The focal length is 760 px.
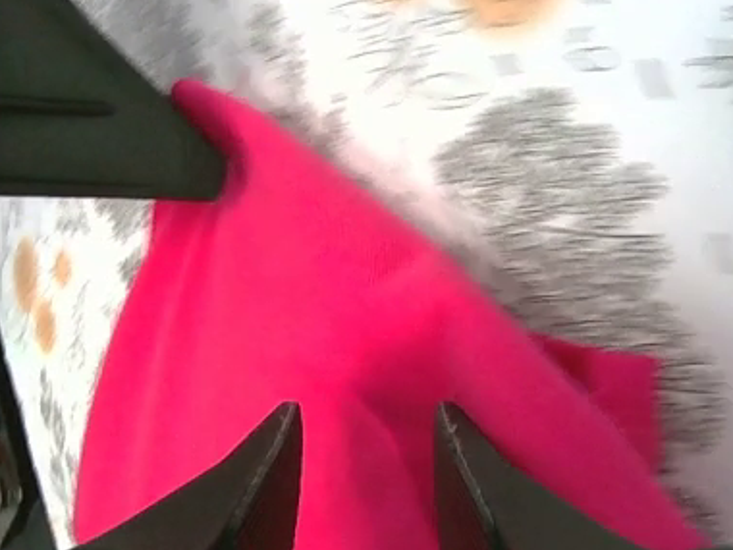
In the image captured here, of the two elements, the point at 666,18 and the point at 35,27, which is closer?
the point at 666,18

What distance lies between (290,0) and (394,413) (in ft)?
0.436

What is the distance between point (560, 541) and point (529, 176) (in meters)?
0.104

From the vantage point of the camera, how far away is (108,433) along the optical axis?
0.895 ft

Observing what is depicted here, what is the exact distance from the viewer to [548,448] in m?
0.142

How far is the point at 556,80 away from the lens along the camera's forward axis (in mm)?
164

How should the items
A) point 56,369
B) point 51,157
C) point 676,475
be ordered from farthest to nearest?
point 56,369 > point 51,157 > point 676,475

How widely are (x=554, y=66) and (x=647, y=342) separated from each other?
62 mm

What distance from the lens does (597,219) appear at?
0.512ft

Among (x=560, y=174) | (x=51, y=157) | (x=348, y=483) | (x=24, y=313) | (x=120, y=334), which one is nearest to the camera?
(x=560, y=174)

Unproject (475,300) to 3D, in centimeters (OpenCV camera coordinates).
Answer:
(2.3, 0.5, 16.0)

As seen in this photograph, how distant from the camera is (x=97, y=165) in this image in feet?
0.689

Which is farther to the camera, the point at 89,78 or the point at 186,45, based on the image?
the point at 186,45

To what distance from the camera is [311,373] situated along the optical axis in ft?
0.651

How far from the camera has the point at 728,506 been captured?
0.439 feet

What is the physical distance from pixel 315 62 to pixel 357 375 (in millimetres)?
97

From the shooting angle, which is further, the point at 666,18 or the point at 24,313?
the point at 24,313

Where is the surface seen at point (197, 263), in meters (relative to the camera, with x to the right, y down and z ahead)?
(-0.053, -0.003, 0.241)

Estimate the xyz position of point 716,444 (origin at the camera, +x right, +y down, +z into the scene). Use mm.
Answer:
(64, 31, 136)

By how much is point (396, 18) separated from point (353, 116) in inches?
1.11

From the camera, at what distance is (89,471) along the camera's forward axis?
0.279 m

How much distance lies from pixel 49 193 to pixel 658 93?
154 mm

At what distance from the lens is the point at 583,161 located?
159 millimetres
